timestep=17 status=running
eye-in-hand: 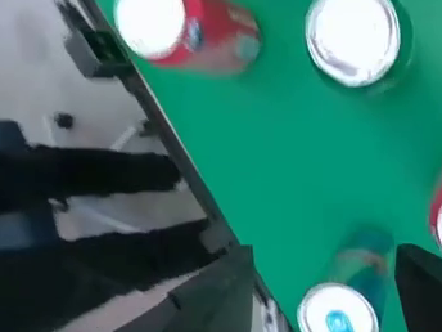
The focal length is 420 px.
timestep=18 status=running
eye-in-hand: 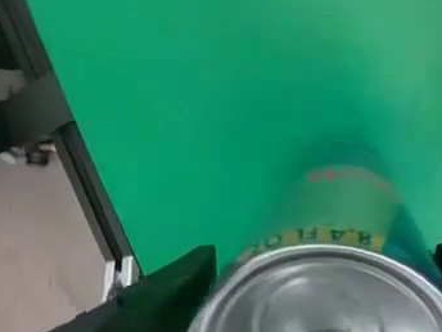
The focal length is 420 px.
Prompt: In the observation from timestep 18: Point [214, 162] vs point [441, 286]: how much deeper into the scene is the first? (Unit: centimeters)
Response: 14.9cm.

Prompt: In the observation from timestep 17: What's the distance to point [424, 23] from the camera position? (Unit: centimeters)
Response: 32.3cm from the camera.

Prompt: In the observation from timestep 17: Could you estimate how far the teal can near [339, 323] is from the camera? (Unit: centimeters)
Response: Looks like 25.8cm.

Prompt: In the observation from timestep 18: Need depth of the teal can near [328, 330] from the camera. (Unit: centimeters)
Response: About 7.7cm from the camera.

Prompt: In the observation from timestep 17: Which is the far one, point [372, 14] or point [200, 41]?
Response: Point [200, 41].

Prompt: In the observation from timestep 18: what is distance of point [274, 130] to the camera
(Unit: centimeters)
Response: Point [274, 130] sits about 20.8cm away.

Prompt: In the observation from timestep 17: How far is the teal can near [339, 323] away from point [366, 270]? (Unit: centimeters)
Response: About 5.1cm apart.

